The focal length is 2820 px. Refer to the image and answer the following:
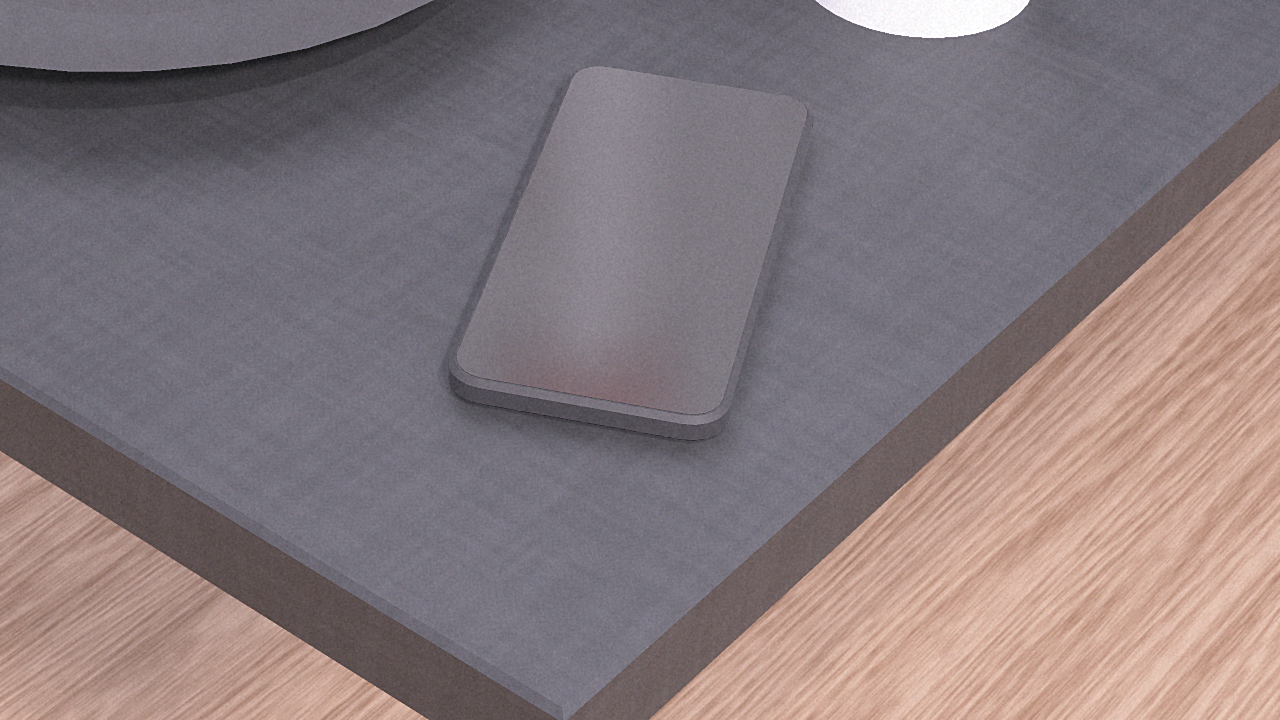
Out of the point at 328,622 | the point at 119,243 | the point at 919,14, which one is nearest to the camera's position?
the point at 328,622

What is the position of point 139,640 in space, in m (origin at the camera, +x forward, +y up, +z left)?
(1.575, -0.157, 0.279)

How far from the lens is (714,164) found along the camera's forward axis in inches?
30.58

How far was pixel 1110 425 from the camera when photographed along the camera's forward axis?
1.763 m

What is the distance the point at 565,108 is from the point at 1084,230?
14.9cm

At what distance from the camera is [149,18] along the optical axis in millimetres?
824

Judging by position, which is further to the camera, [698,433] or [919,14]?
[919,14]

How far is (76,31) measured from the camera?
808 millimetres

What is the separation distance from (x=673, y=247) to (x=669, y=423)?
69 millimetres

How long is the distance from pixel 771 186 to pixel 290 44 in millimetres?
142

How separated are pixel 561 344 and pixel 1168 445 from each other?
1.096 meters

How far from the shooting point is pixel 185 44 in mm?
797

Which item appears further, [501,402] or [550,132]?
[550,132]

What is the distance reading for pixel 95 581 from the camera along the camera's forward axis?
1.610 meters

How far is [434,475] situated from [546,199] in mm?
107

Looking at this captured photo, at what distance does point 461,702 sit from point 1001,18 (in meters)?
0.313

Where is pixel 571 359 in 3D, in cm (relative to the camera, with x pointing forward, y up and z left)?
(70.8, 0.0, 1.7)

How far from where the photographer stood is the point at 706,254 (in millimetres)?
745

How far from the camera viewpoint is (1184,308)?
185.9 cm

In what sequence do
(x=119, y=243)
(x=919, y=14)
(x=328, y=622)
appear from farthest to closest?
(x=919, y=14)
(x=119, y=243)
(x=328, y=622)

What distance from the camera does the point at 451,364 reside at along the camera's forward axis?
2.317 feet

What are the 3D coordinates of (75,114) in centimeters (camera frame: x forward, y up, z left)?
(79.4, 6.9, 15.9)
